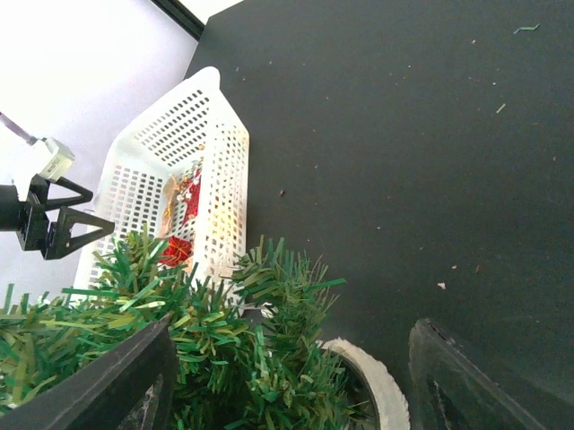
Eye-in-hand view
- 900 mm: is the spot at pixel (56,189) farther than that from the camera? (Y/N)
- N.
- 290 mm: is the spot at pixel (94,85) farther than that from the camera? (Y/N)
- Y.
- 200 mm: is the spot at pixel (455,316) farther than that from the camera? (Y/N)
- Y.
- 300 mm: is the spot at pixel (361,98) farther than that from the camera? (Y/N)
- Y.
- 200 mm: is the spot at pixel (30,331) farther than that from the camera? (Y/N)
- N.
